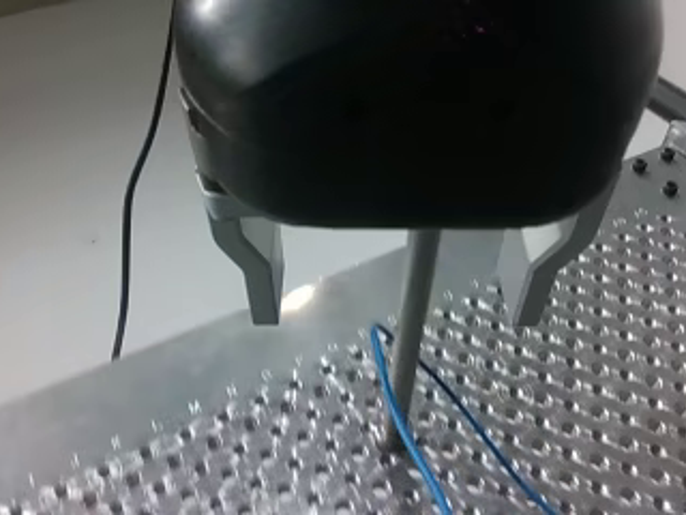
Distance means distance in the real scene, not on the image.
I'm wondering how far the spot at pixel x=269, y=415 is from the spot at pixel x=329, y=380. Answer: Around 0.04 metres, point to point.
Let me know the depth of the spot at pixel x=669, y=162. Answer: It's about 0.49 metres away.
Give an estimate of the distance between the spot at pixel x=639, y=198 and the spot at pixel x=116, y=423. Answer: Close to 0.37 metres.
